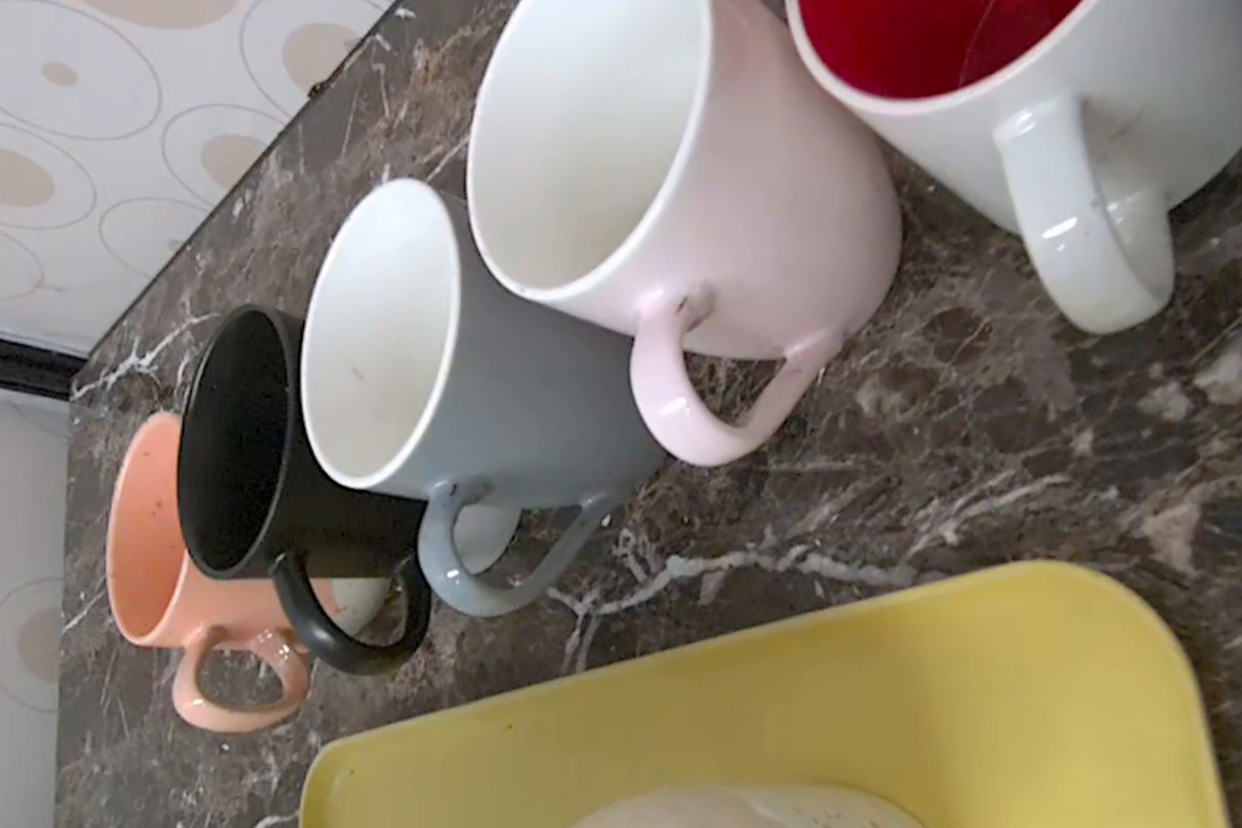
### If a vertical crop line were drawn between the pink-handled mug at (676, 180) and the orange mug at (247, 625), which side, left or right, should you keep to retain the pink-handled mug at (676, 180)?
Right.

### Looking at a see-through print of this image from the printed side, is the pink-handled mug at (676, 180) to the left or right of the orange mug at (247, 625)?
Right.

